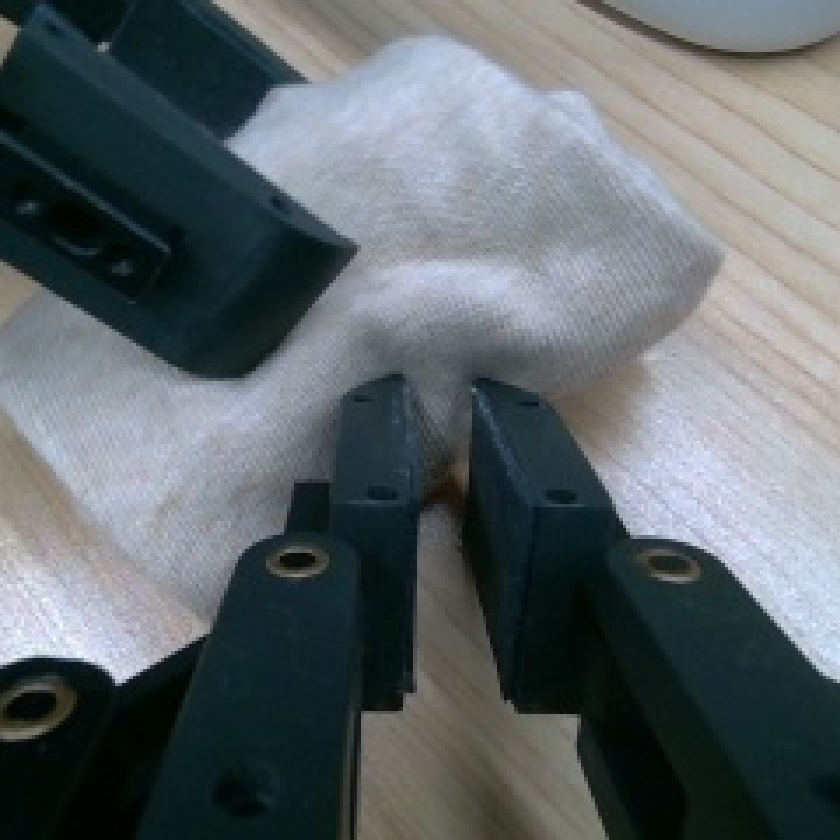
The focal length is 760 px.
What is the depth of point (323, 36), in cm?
15.8
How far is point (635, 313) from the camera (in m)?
0.086
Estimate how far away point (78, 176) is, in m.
0.076
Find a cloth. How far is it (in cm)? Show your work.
Location: (533, 264)
Edges: (84, 512), (595, 114)
Size in the image = √((595 − 84)² + (512 − 114)²) = 648 px
Real size ≈ 7.8 cm
Distance = focal length × real size ÷ size in the image = 760 × 7.8 ÷ 648 = 9.1 cm
